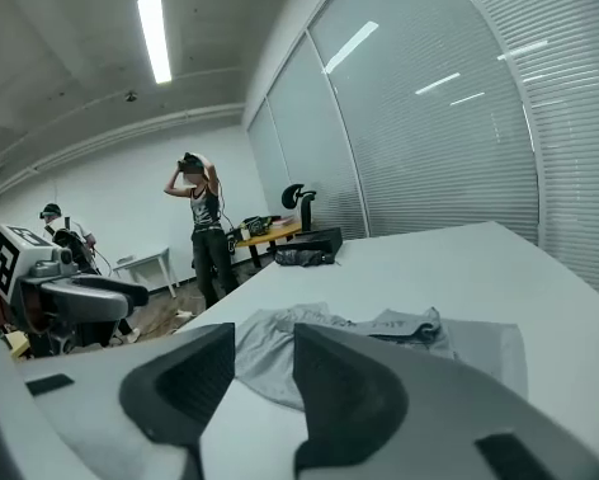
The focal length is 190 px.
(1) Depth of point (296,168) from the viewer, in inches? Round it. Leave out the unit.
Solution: 81
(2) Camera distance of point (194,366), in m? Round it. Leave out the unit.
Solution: 0.06
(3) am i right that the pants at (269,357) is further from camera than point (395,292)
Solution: No
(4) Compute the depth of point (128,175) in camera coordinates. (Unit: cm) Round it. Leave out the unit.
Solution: 219
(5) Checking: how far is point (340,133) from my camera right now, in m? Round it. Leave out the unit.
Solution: 1.36
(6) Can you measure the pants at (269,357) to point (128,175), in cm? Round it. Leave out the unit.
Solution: 341
